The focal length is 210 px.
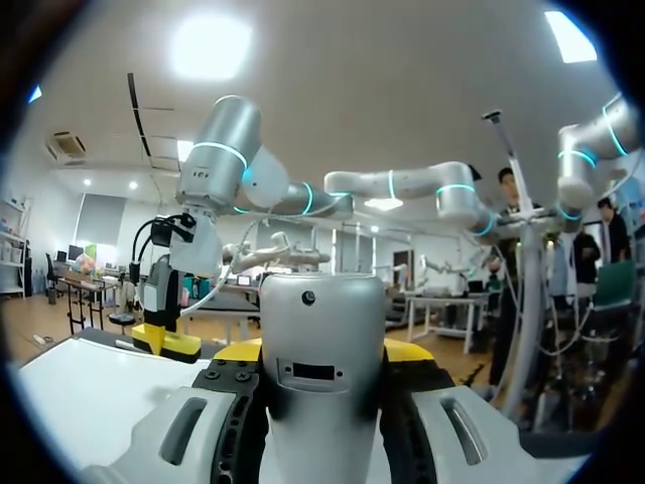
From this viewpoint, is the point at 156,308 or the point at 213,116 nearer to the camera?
the point at 156,308

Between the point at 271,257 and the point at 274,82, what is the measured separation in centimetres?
159.0

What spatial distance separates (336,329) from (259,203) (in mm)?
337

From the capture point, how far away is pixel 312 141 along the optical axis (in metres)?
2.47

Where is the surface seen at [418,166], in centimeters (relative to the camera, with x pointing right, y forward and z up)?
(136.7, 282.9, 123.9)

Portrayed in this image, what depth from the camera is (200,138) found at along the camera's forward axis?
0.784ft

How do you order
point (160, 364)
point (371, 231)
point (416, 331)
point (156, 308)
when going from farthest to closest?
point (371, 231) → point (416, 331) → point (160, 364) → point (156, 308)

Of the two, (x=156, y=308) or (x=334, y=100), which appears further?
(x=334, y=100)

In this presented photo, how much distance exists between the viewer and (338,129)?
7.256ft

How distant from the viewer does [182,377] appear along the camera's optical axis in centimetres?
26.2

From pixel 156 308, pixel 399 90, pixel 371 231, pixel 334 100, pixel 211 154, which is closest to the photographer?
pixel 156 308

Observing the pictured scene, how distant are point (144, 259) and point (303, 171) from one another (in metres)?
3.78

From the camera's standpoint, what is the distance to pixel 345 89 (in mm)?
1576

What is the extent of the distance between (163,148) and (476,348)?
17.362 feet

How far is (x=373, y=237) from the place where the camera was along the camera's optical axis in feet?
16.73

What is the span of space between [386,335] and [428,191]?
340.7cm

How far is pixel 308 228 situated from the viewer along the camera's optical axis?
500.1cm

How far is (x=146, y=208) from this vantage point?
134.17 inches

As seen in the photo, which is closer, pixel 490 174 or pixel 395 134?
pixel 395 134

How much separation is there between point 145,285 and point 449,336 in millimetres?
3906

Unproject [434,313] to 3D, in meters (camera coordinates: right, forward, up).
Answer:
(2.352, 4.121, -1.396)

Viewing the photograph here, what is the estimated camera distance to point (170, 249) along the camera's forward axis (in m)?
0.21

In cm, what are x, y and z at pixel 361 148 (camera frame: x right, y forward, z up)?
(44.3, 256.5, 132.4)
